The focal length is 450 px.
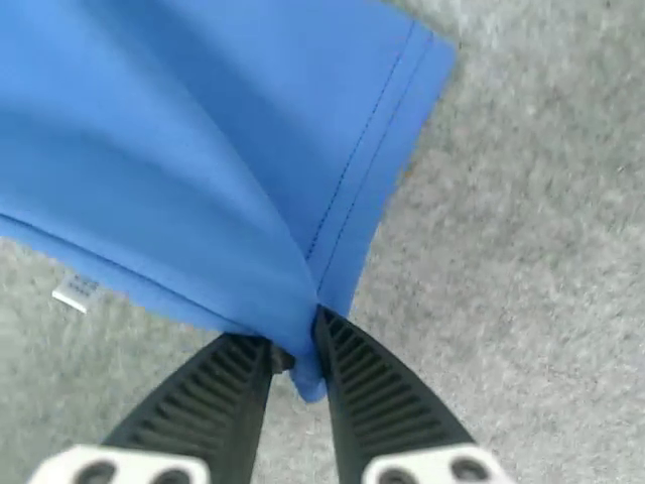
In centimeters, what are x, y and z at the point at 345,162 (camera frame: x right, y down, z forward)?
(0.5, -3.1, 17.4)

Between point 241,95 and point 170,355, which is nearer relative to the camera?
point 241,95

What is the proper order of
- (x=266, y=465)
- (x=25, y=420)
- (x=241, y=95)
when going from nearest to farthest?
(x=241, y=95) < (x=25, y=420) < (x=266, y=465)

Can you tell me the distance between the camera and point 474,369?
0.763 ft

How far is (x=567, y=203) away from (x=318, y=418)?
15.9 centimetres

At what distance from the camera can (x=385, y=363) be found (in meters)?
0.106

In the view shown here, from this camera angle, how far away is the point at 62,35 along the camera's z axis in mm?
132

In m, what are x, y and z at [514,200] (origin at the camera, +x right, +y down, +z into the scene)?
(0.081, -0.019, 0.201)

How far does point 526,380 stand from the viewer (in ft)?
0.781

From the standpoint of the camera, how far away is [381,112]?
0.171 metres

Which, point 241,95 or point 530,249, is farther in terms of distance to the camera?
point 530,249

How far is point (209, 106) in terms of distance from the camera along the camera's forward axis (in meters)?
0.163

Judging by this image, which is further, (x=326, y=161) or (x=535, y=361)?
(x=535, y=361)

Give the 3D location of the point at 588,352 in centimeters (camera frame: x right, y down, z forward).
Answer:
(13.2, 5.7, 23.5)

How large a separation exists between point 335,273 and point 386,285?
1.68 inches

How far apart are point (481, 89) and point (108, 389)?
8.28 inches

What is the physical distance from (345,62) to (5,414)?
0.215 m

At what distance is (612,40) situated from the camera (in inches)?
7.15

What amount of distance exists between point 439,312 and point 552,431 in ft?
0.342

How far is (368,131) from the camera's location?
172 millimetres

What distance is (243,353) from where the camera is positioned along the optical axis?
11.0cm

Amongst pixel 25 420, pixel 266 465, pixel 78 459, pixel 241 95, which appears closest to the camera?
pixel 78 459
